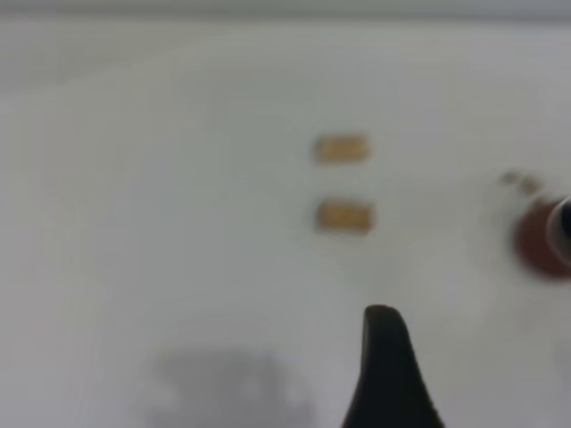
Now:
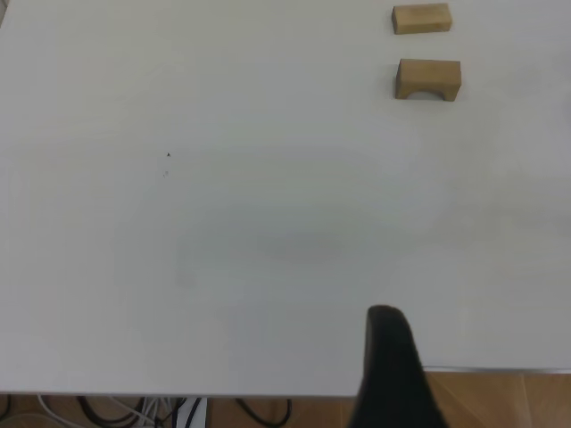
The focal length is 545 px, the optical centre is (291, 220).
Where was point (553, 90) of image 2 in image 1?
[453, 223]
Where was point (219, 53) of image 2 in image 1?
[161, 179]
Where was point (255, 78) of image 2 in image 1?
[194, 207]
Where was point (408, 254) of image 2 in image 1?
[321, 385]
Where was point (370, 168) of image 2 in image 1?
[294, 302]
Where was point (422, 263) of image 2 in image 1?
[333, 394]
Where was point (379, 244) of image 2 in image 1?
[298, 376]
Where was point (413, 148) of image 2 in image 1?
[331, 281]
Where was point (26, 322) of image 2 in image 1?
out of view
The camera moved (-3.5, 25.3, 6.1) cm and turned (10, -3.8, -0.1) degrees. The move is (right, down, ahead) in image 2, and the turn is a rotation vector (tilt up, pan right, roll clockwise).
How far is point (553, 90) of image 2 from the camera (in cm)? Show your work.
Match in image 1: (453, 223)
Lens distortion: small
Corrected for the turn = (453, 223) rotated by (-10, 3.8, 0.1) degrees = (496, 321)
Shift in y = 321 - 90 = 231 px
Pixels from centre = 321 - 220 = 101 px
Depth = (focal length * move down - pixels from centre * move ahead) / shift = (545 * 25.3 - 101 * 6.1) / 231 = (13788.5 - 616.1) / 231 = 13172.4 / 231 = 57.0 cm
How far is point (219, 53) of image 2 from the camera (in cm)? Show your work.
Match in image 1: (161, 179)
Lens distortion: small
Corrected for the turn = (161, 179) rotated by (-10, 3.8, 0.1) degrees = (199, 274)
Shift in y = 274 - 53 = 221 px
Pixels from centre = 274 - 220 = 54 px
Depth = (focal length * move down - pixels from centre * move ahead) / shift = (545 * 25.3 - 54 * 6.1) / 221 = (13788.5 - 329.4) / 221 = 13459.1 / 221 = 60.9 cm
